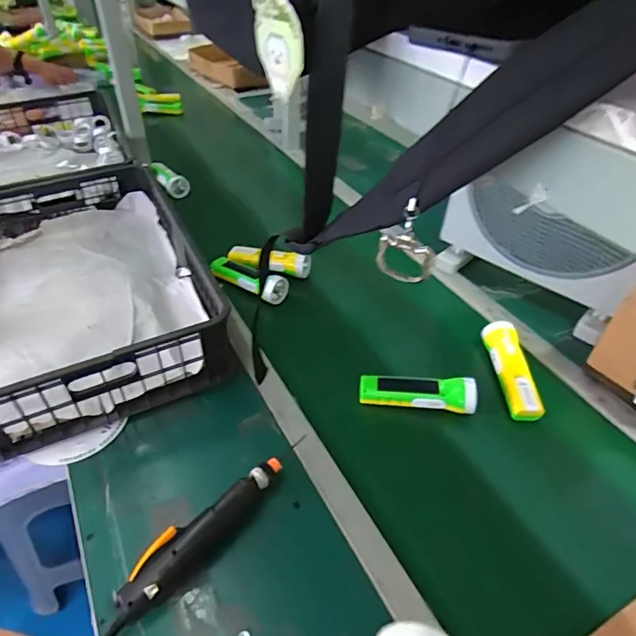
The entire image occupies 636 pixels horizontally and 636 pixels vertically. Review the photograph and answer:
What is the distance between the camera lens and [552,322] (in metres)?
0.926

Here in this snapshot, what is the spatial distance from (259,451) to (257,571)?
0.169m

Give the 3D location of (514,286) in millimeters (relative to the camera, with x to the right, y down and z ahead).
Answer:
(381, -61, 985)

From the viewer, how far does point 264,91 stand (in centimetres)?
170.8

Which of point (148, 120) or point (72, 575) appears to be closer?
point (72, 575)

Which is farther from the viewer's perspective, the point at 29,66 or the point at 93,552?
the point at 29,66

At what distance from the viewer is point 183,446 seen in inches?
28.30

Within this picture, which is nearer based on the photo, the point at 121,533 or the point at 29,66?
the point at 121,533

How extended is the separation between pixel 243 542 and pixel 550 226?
714 millimetres

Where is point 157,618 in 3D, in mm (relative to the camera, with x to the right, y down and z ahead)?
(-182, 339, 545)

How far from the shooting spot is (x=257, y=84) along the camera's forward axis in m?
1.706

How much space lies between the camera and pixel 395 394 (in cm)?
76.1

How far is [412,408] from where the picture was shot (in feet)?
2.515

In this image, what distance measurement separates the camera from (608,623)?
0.560m

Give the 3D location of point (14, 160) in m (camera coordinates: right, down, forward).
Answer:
(-0.844, -0.437, 1.296)

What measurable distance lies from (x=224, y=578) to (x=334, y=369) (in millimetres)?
567

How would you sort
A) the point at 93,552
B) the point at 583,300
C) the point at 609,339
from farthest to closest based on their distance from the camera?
the point at 583,300
the point at 609,339
the point at 93,552

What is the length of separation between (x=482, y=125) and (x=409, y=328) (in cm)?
77.3

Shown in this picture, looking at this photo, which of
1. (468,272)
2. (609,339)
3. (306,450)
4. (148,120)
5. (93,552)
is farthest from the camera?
(148,120)

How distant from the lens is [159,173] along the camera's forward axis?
1223 mm

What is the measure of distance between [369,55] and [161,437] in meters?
0.593

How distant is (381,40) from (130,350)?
502mm

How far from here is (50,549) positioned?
117.8 centimetres
